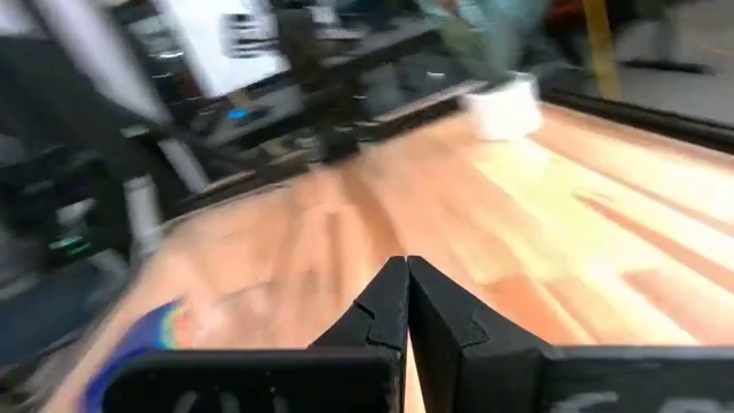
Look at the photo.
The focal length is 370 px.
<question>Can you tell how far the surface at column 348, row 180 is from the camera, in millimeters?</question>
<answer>636 mm</answer>
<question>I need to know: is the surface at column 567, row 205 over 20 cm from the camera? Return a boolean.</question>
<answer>true</answer>
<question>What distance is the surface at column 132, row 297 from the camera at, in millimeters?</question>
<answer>526 mm</answer>
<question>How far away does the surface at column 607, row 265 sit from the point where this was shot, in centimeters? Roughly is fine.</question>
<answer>29 cm</answer>
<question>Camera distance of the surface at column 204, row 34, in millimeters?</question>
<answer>2952 mm</answer>
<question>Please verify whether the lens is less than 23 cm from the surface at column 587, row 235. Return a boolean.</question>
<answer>false</answer>
